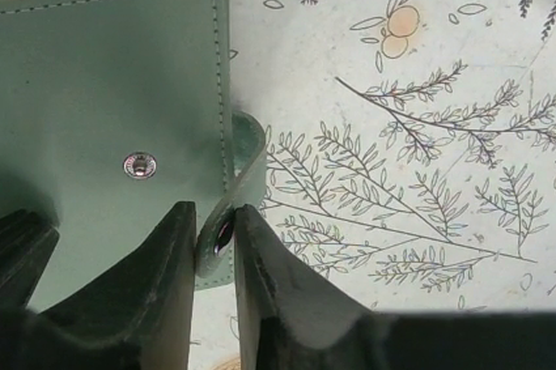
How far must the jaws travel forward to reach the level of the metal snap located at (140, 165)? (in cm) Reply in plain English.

About 1.4 cm, forward only.

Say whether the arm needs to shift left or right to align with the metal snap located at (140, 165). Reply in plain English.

Left, judging by the image.

